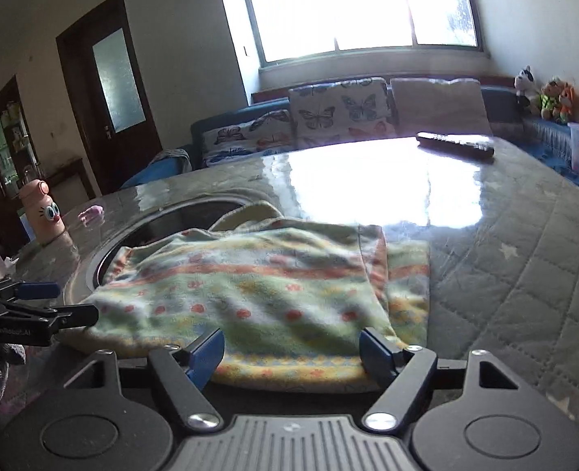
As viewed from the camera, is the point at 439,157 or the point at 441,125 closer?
the point at 439,157

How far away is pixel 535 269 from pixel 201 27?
7.571ft

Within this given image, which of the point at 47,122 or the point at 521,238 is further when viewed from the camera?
the point at 47,122

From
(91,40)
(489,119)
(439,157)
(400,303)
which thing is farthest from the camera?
(91,40)

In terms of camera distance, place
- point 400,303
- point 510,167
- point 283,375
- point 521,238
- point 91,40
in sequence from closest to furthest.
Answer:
1. point 283,375
2. point 400,303
3. point 521,238
4. point 510,167
5. point 91,40

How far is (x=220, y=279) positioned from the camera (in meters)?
0.230

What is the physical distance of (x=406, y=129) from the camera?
5.368 feet

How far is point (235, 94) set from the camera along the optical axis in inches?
77.31

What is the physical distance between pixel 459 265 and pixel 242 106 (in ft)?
6.781

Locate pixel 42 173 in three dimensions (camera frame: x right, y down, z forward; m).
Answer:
(-2.528, -0.700, 2.308)

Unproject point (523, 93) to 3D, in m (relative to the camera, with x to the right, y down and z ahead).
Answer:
(1.541, -0.993, 1.402)

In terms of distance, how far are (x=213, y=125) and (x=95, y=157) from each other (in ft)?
4.571

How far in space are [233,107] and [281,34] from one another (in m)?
1.020

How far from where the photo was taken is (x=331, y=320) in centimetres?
18.3

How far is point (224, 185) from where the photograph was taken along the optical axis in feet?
1.778

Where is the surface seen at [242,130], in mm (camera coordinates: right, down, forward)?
(-301, -676, 1846)

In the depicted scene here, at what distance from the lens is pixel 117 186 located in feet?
8.690

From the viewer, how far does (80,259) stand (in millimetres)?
407

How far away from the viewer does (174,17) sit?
168.0 cm

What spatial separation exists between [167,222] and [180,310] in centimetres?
28.0

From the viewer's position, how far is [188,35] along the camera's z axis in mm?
1754

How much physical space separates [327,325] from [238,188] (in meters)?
0.370

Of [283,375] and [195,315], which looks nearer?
[283,375]
